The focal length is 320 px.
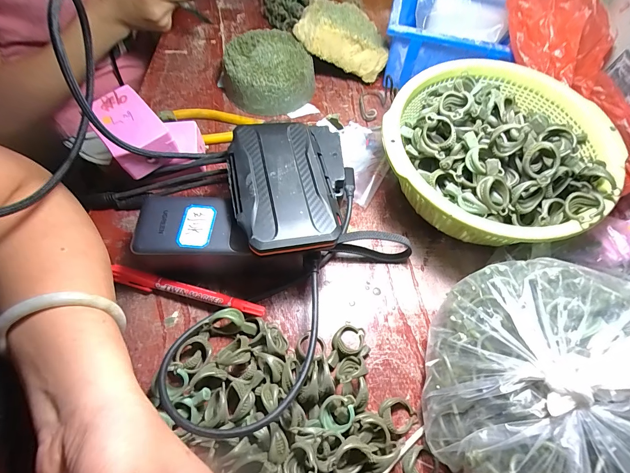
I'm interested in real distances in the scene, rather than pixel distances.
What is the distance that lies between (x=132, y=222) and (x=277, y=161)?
0.525 ft

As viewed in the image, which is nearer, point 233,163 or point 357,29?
point 233,163

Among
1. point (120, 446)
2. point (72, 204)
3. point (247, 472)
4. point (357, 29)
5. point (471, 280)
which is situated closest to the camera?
point (120, 446)

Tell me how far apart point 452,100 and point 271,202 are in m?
0.171

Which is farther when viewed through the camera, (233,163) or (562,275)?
(233,163)

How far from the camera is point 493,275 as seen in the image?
22.7 centimetres

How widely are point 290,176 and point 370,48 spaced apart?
24.3 cm

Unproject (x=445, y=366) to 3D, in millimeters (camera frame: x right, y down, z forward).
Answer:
(89, 88, 213)

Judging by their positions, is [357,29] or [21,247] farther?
[357,29]

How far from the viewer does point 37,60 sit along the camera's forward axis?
45.9 cm

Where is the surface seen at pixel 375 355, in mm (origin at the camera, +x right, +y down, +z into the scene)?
(50, 98, 260)

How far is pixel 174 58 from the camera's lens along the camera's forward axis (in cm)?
43.2

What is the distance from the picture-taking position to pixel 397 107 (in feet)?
0.963

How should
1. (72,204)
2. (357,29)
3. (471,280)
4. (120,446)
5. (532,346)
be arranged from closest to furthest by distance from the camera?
(120,446) → (532,346) → (471,280) → (72,204) → (357,29)

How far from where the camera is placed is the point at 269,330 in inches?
9.60

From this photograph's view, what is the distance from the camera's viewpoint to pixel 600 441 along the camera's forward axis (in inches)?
6.04

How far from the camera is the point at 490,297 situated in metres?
0.220

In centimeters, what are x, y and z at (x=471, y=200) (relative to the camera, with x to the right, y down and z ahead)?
(11.9, -2.7, 24.2)

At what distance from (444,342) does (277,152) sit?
19.5cm

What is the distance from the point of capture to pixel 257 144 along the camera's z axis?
270 millimetres

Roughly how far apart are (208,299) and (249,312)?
35mm

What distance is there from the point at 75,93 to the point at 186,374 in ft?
0.655

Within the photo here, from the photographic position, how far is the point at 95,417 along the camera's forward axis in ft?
0.543
